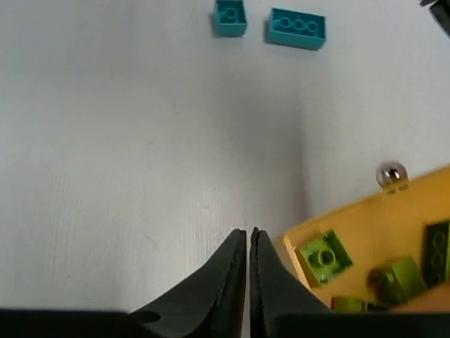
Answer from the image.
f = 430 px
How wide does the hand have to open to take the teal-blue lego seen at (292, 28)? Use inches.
Close to 1.6 in.
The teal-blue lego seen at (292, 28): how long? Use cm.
My estimate is 6.4 cm.
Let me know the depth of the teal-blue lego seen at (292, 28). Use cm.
Depth: 47.3 cm.
